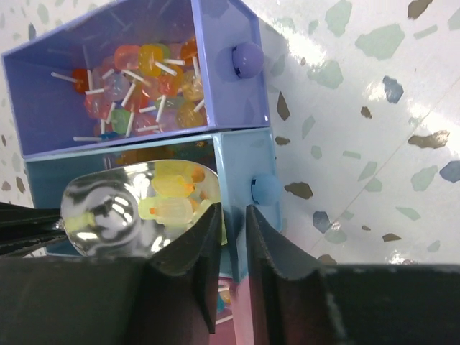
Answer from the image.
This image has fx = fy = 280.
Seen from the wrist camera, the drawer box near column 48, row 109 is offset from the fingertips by 14 centimetres to the left.
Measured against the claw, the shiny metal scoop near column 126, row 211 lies left.
